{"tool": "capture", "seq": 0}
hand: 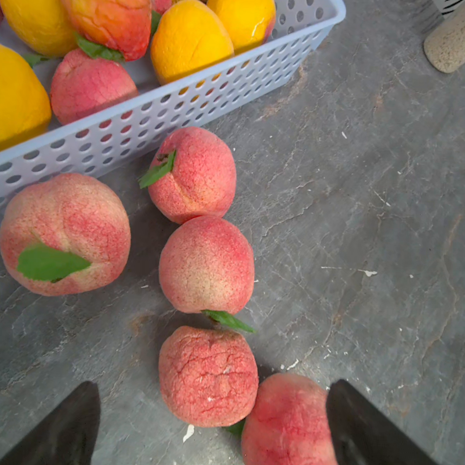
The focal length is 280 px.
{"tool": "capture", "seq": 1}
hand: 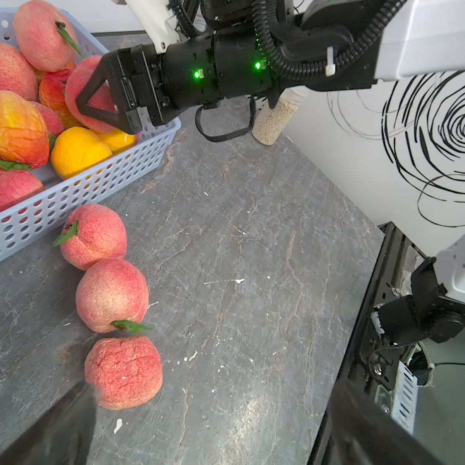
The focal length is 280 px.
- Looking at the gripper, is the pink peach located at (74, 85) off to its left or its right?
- left
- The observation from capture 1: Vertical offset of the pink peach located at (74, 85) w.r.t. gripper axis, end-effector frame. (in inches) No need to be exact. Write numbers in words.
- up three inches
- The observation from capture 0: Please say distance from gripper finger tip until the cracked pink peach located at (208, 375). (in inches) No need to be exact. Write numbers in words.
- three inches
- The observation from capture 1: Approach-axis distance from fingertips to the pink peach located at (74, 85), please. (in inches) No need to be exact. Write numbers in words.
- eleven inches
